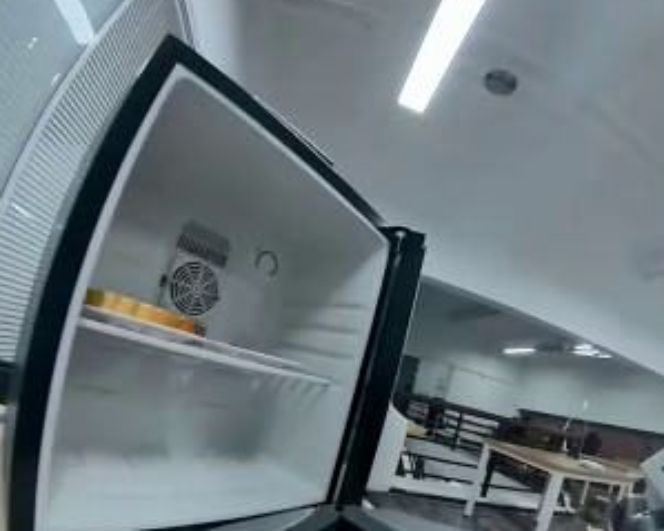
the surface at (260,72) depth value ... 2.82 meters
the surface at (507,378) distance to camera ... 4.36 meters
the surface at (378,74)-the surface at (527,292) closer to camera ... the surface at (378,74)
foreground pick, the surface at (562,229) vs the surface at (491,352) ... the surface at (562,229)
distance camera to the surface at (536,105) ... 2.65 meters
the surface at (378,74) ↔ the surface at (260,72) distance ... 0.98 meters
